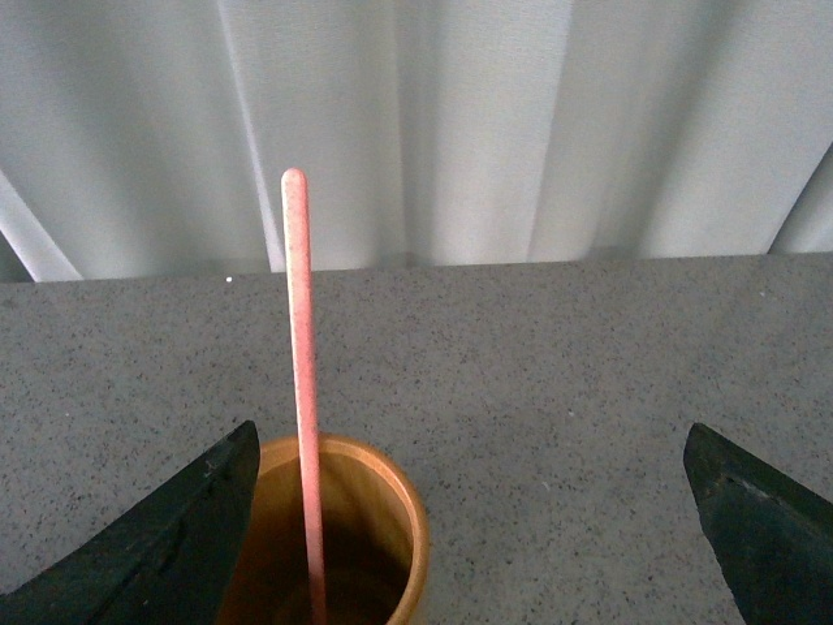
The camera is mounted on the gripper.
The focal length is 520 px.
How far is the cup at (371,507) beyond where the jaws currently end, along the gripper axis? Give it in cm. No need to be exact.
6

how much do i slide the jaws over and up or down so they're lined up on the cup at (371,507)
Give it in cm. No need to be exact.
3 left and 9 down

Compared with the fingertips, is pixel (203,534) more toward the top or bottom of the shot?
bottom

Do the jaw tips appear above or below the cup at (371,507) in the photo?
above

